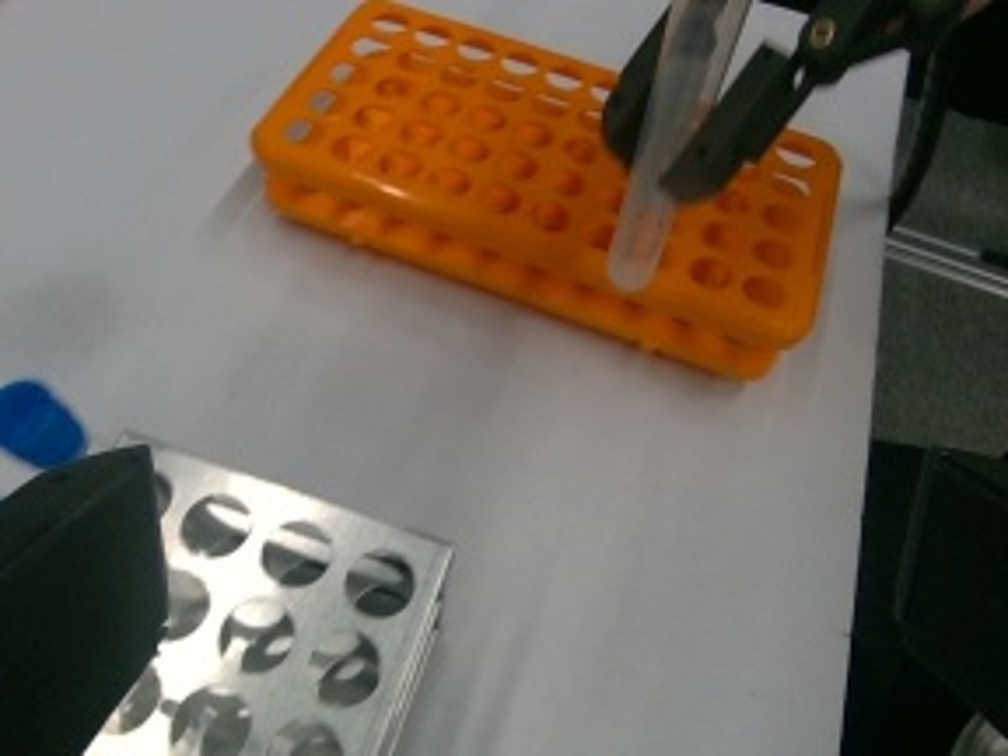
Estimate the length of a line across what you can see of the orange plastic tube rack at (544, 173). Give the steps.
True size ≈ 24.0 cm
Edge pixels: (283, 97), (821, 274)
Size in pixels = √((821 − 283)² + (274 − 97)²) = 566 px
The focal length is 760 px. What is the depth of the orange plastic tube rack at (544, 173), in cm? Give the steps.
Depth = focal length × true size ÷ size in pixels = 760 × 24.0 ÷ 566 = 32.2 cm
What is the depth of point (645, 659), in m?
0.270
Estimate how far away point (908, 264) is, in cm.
129.0
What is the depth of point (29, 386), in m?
0.161
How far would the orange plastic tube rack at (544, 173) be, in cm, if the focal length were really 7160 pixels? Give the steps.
Depth = focal length × true size ÷ size in pixels = 7160 × 24.0 ÷ 566 = 303.6 cm
